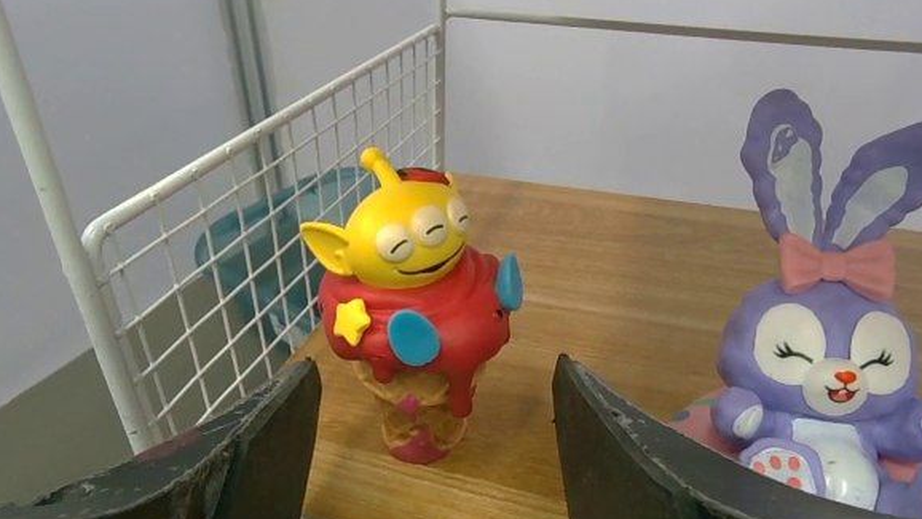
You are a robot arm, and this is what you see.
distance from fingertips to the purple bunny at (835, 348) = 8.3 cm
